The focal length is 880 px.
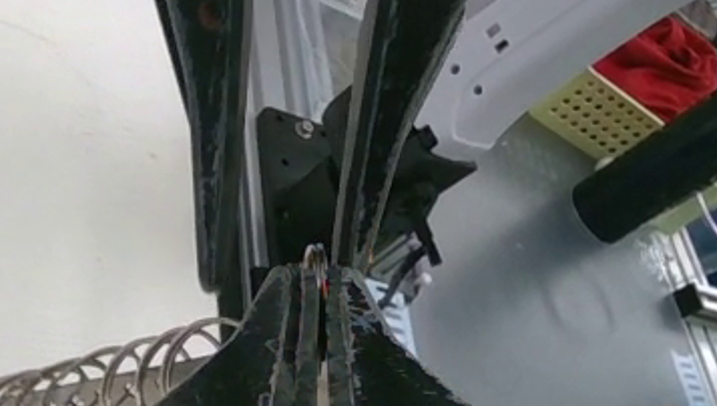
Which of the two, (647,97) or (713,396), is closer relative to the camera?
(713,396)

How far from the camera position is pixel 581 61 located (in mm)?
475

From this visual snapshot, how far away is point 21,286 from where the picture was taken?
18.13 inches

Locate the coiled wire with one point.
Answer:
[73, 382]

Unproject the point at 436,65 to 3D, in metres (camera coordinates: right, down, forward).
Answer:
(0.014, -0.025, 0.160)

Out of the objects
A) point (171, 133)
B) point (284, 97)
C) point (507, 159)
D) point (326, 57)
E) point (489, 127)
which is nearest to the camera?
point (489, 127)

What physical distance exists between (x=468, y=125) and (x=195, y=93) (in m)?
0.358

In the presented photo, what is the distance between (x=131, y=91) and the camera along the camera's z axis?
58.4cm

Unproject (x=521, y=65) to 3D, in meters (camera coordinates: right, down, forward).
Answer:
(0.088, -0.075, 0.474)

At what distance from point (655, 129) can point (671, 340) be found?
0.210 meters

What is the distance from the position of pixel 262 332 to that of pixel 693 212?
848mm

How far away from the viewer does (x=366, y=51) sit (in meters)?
0.158

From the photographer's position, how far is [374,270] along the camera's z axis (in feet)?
2.065

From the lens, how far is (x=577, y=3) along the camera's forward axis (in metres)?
0.449

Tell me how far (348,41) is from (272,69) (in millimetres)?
110

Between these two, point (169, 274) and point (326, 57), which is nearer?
point (169, 274)

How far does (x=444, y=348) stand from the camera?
2.113 feet

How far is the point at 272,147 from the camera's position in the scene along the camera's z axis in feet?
2.060
